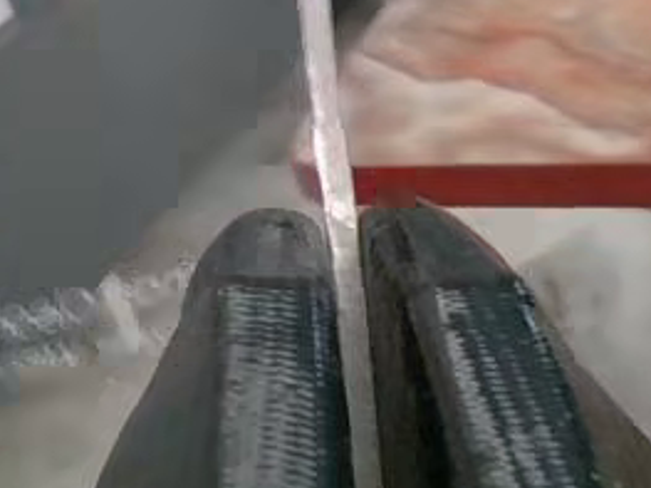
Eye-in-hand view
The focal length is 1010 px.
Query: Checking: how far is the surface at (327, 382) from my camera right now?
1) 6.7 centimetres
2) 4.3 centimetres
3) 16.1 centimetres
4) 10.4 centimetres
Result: 1
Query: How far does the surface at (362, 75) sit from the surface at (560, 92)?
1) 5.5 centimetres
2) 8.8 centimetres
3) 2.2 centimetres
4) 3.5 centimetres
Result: 2
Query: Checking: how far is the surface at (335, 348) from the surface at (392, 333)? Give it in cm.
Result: 0.7 centimetres
